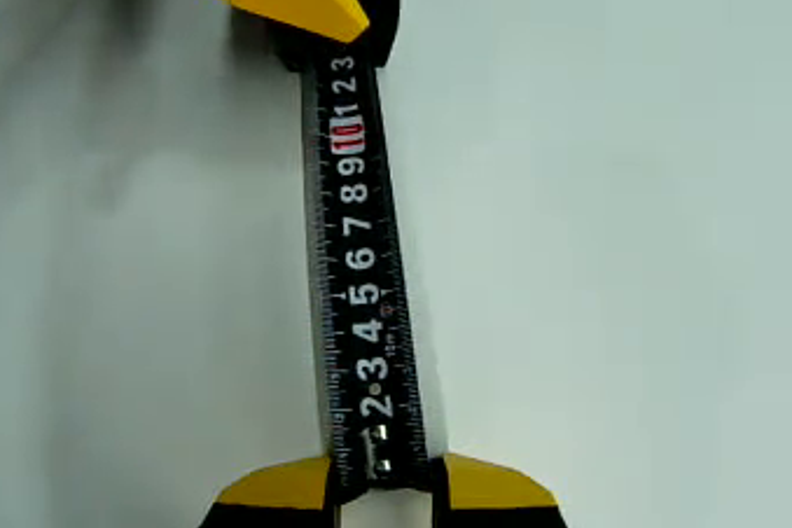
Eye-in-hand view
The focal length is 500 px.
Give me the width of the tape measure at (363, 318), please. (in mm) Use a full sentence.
A grasp on the tape measure at (363, 318) requires a jaw opening of about 23mm.
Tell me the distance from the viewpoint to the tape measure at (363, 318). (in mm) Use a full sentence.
From where the picture was taken, the tape measure at (363, 318) is about 121mm away.
